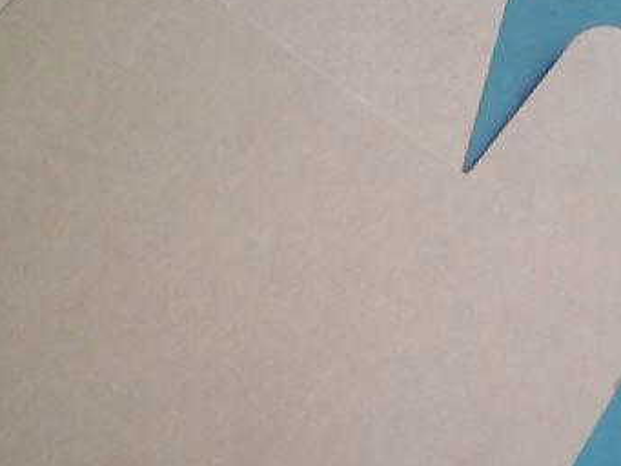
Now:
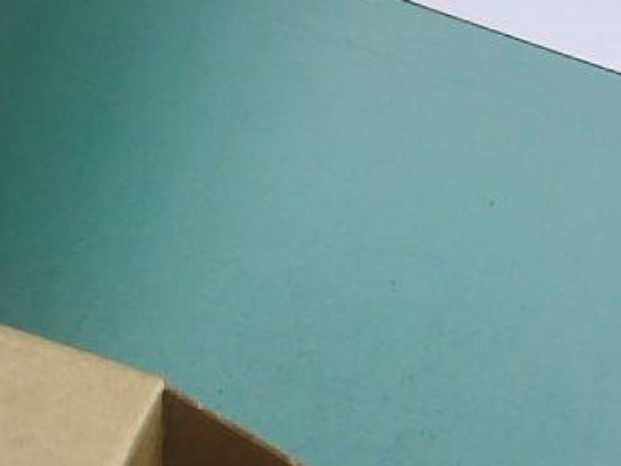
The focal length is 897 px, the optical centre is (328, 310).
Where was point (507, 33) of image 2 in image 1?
out of view
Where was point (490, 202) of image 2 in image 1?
out of view
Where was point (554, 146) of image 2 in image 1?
out of view
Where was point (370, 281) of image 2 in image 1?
out of view
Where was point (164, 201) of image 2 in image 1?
out of view
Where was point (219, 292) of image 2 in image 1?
out of view
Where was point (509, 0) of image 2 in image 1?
out of view
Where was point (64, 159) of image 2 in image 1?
out of view
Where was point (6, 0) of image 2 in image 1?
out of view
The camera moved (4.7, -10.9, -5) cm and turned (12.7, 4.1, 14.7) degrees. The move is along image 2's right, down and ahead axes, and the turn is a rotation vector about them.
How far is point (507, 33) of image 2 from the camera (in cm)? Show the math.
In image 1: out of view, so can't triangulate
Estimated depth ~ 62.0 cm
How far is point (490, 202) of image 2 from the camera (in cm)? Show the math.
In image 1: out of view, so can't triangulate
Estimated depth ~ 54.9 cm
